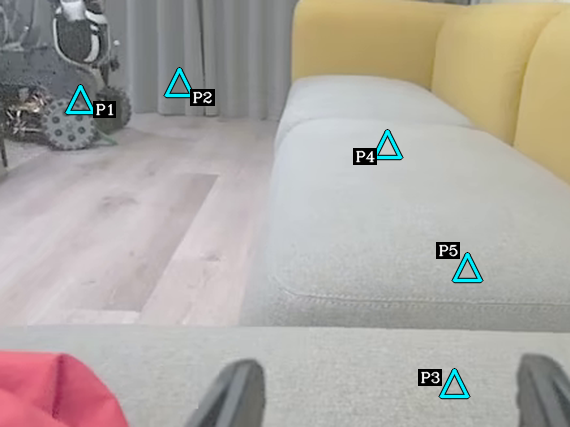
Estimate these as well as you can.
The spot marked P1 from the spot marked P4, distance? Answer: around 198.6 cm
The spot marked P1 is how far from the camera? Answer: around 294.0 cm
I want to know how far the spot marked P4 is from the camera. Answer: around 128.3 cm
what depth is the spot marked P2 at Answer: around 374.5 cm
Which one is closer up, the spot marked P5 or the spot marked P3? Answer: the spot marked P3
